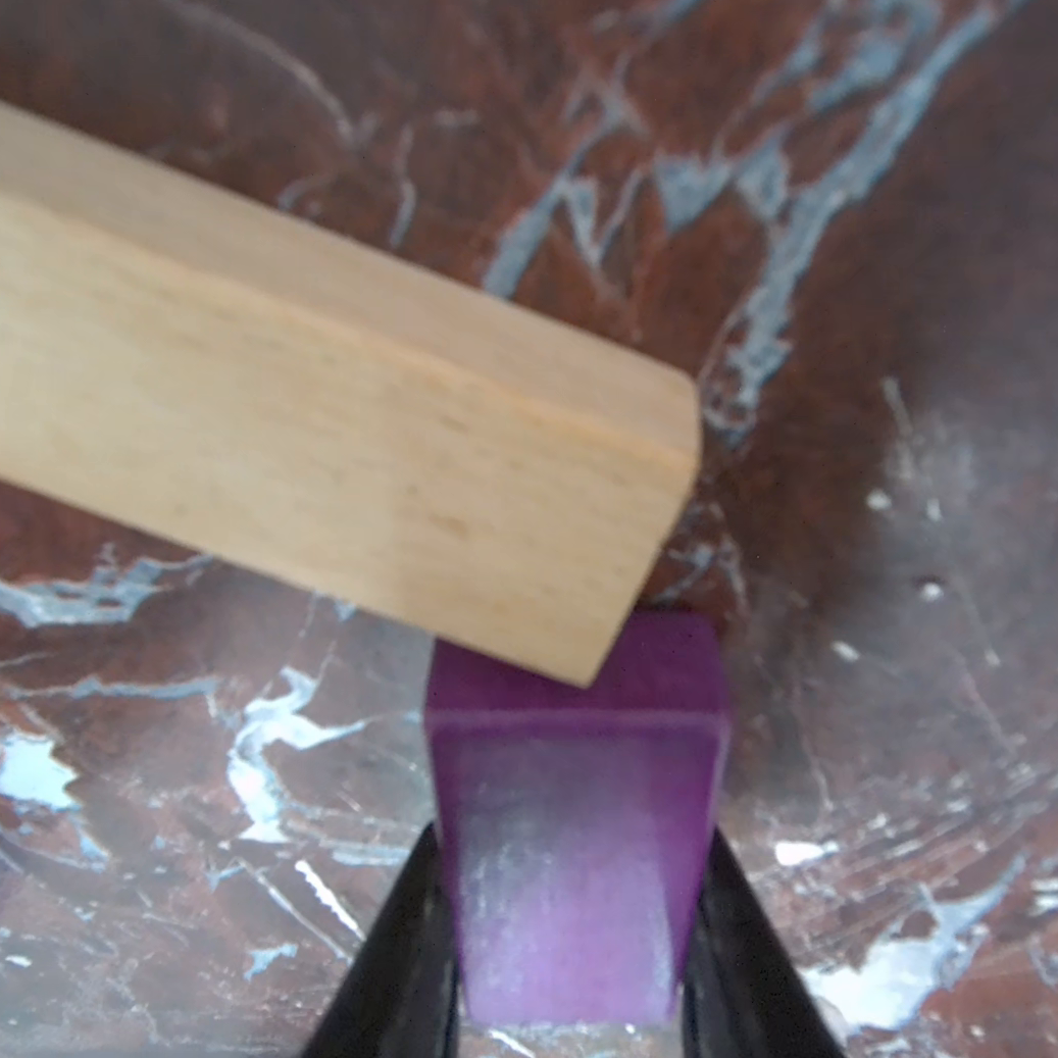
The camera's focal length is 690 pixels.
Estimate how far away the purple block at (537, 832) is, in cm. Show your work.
True size ≈ 2.9 cm
Opposite edges: (442, 845), (714, 809)
Apparent size = sqrt((714 - 442)^2 + (845 - 809)^2) = 274 px
Depth = focal length * true size / apparent size = 690 * 2.9 / 274 = 7.3 cm
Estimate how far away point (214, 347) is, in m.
0.049
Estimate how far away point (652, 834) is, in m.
0.072
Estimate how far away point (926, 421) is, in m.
0.060
